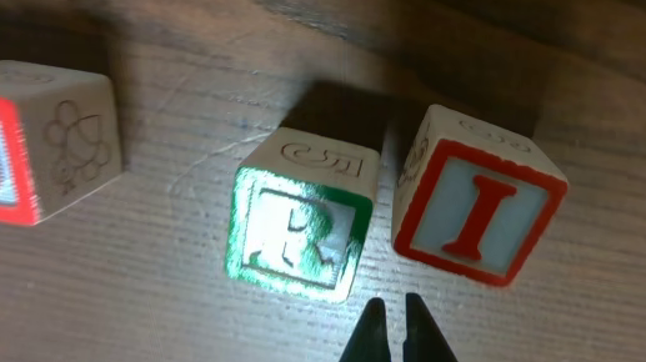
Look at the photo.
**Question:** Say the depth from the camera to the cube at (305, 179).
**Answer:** ~8.4 centimeters

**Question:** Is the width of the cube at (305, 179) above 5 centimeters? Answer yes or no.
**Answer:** no

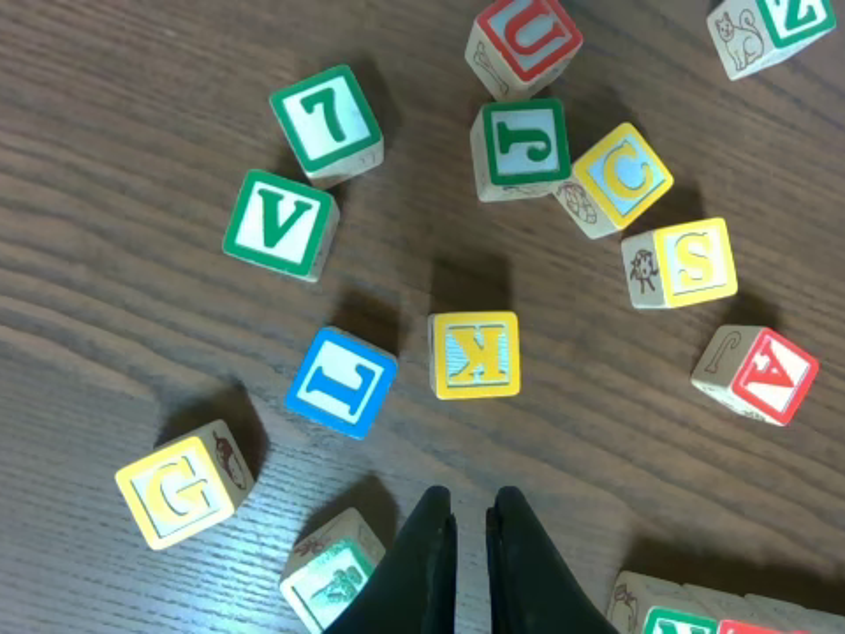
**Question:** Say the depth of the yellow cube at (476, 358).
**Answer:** ~20.2 centimeters

